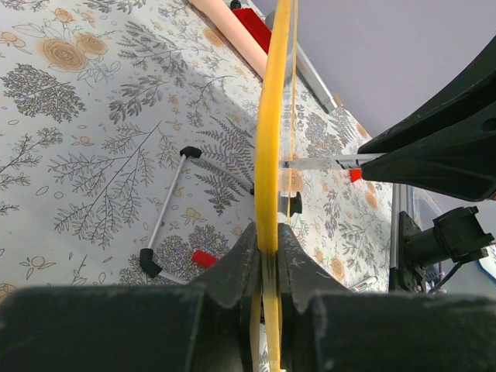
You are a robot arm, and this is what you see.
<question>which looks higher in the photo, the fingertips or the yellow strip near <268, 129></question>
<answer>the yellow strip near <268, 129></answer>
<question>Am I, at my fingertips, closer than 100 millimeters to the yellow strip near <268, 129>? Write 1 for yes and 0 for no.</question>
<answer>1</answer>
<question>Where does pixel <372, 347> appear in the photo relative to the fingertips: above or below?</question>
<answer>below</answer>
